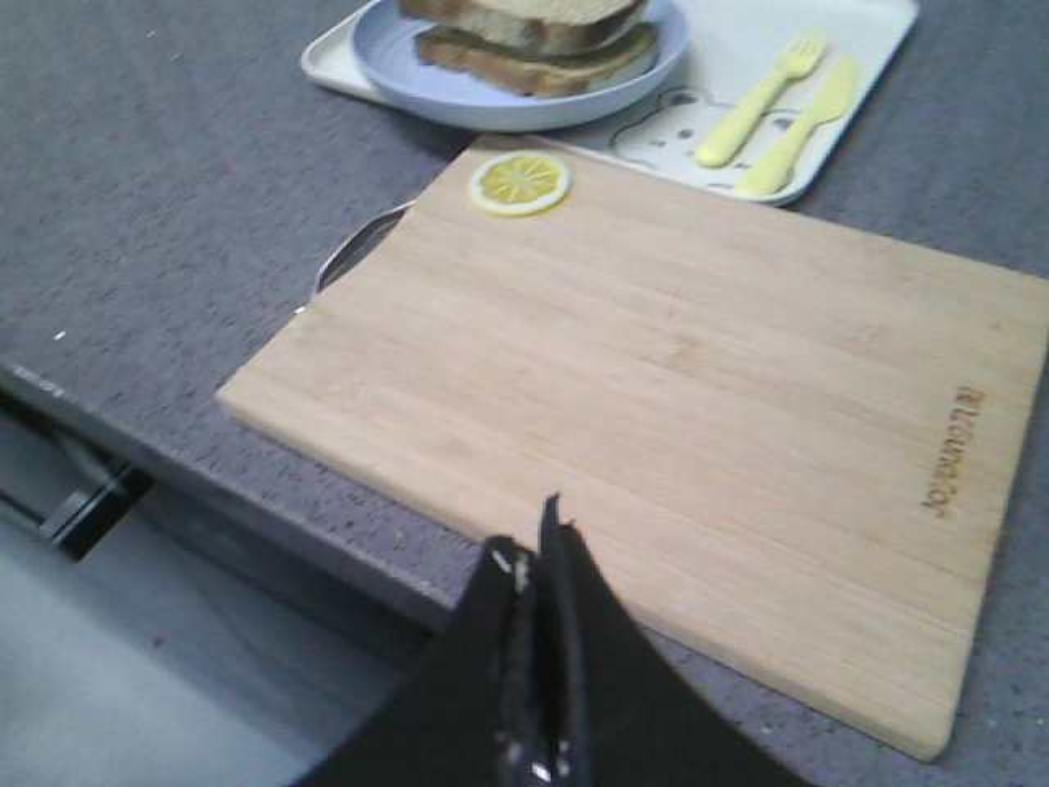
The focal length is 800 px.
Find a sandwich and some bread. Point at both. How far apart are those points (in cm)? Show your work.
Sandwich: at (533, 48), depth ≈ 50.4 cm
Bread: at (551, 77), depth ≈ 50.3 cm
Difference across the image ≈ 2.1 cm
Depth difference = 50.4 - 50.3 = 0.1 cm
Distance = sqrt(difference across the image^2 + depth difference^2) = sqrt(2.1^2 + 0.1^2) = 2.1 cm
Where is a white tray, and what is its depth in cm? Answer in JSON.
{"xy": [741, 36], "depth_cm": 58.4}
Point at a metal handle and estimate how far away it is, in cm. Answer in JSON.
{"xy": [366, 238], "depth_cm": 47.4}
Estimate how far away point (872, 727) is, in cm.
27.1
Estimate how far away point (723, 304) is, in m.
0.40
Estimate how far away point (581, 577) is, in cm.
9.7
